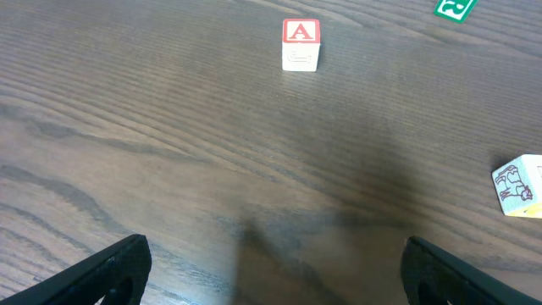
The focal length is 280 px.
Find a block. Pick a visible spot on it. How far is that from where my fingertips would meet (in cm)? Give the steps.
Where the fingertips would meet: pixel (269, 250), depth ~ 9.5 cm
Block: pixel (300, 29), depth ~ 22.2 cm
Ahead = object depth - fingertip depth = 22.2 - 9.5 = 12.7 cm
Right of the fingertips ~ 2.3 cm
Down from the fingertips ~ -13.4 cm
Straight-line distance = sqrt(ahead**2 + right**2 + down**2) = sqrt(12.7**2 + 2.3**2 + (-13.4)**2) = 18.6 cm
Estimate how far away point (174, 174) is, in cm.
19.9
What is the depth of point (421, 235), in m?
0.175
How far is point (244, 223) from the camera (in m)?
0.182
